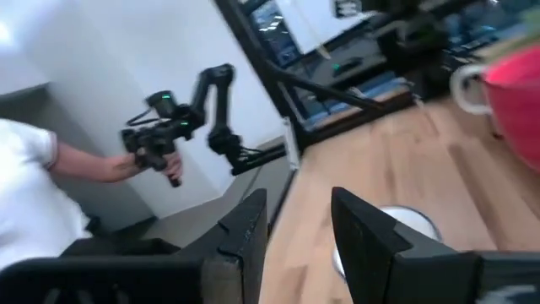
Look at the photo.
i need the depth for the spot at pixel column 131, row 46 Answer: 2.93 m.
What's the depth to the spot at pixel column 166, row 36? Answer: 3.12 m.
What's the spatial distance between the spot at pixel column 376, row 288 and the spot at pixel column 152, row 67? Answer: 3.46 m.
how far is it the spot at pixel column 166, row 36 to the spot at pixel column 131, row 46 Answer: 0.40 m.
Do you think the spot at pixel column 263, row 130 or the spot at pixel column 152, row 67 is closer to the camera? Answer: The spot at pixel column 152, row 67.
